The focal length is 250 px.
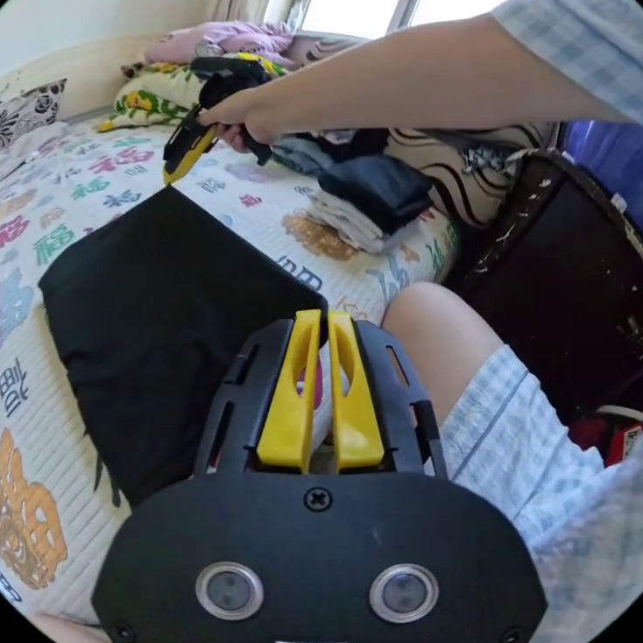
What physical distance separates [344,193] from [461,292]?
0.39 m

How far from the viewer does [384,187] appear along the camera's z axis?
401mm

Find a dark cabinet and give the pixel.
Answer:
(584, 279)

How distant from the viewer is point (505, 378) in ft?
0.69

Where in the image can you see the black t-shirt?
(155, 307)

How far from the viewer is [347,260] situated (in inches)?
16.51

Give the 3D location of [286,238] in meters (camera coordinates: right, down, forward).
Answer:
(-0.063, -0.145, 0.416)

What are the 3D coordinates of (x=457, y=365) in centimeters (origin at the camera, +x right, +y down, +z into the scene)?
(15.3, 5.2, 25.1)

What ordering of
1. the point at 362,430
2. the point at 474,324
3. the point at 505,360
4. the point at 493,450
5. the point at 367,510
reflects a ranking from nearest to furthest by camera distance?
the point at 367,510, the point at 362,430, the point at 493,450, the point at 505,360, the point at 474,324

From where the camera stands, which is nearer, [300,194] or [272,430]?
[272,430]

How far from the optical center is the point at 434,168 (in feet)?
2.16

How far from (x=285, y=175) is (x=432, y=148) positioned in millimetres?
506

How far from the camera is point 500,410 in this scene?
190mm

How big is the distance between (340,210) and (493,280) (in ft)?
1.30

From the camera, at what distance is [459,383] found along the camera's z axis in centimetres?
23.8

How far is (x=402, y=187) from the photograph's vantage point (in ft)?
1.43

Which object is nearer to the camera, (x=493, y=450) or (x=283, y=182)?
(x=493, y=450)

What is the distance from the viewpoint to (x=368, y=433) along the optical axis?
68mm

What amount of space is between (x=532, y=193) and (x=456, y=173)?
311 millimetres
